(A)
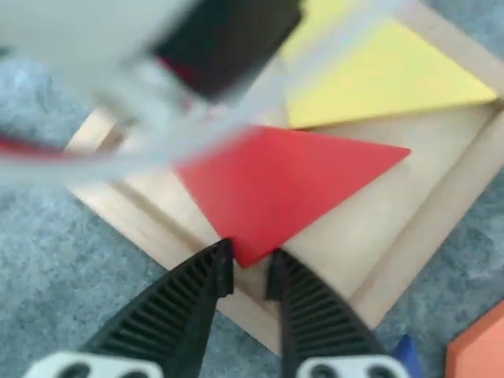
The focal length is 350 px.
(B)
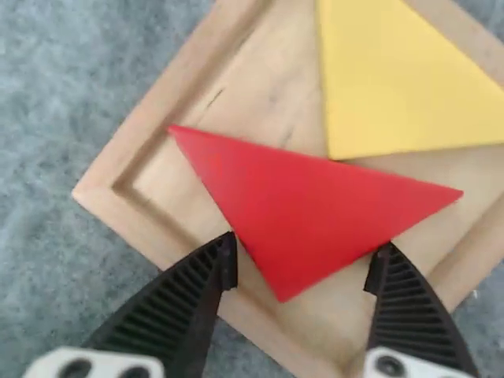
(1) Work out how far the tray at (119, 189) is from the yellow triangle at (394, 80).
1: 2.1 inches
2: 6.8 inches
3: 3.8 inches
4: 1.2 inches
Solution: 3
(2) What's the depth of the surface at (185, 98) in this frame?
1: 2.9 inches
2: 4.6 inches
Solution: 2
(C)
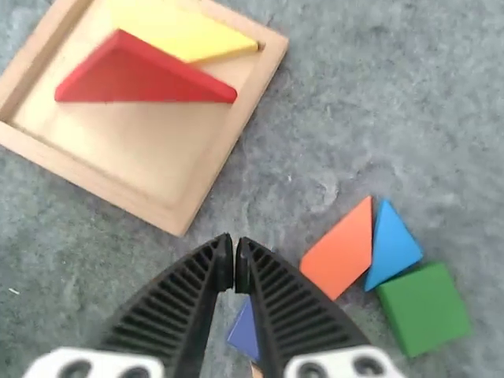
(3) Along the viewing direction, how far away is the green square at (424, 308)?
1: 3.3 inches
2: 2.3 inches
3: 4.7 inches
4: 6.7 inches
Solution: 4
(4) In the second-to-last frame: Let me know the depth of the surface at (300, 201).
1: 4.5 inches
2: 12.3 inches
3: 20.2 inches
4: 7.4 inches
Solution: 1
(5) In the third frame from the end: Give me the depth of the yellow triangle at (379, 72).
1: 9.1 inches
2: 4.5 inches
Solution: 2
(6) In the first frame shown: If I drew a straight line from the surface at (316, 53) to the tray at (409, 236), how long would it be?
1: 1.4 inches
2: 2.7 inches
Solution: 2
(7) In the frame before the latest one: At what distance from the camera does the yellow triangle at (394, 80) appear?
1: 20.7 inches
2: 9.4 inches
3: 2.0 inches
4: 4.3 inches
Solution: 4
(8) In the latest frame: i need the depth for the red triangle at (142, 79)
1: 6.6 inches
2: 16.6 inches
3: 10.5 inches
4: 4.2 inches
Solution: 1
